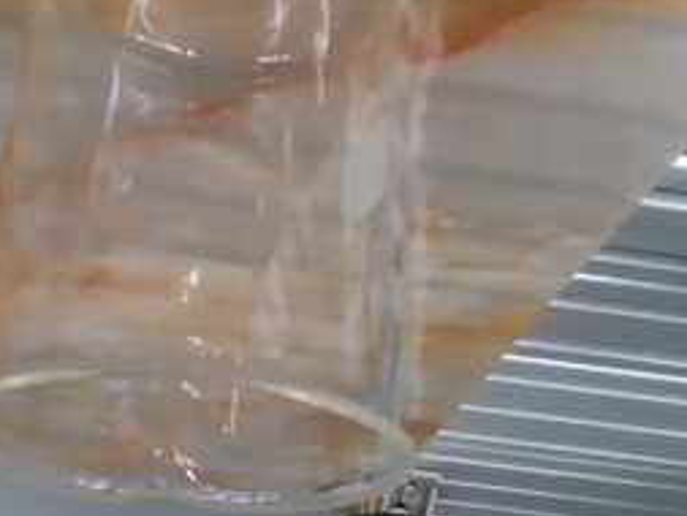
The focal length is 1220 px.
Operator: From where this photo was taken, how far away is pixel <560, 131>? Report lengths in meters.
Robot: Somewhere near 0.355 m.
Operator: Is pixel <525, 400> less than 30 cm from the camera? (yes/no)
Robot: no
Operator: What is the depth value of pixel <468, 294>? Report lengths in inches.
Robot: The depth is 17.9 in.
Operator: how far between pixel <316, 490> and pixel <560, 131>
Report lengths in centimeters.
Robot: Close to 13.5 cm.
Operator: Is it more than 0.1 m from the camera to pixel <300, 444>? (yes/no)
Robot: yes
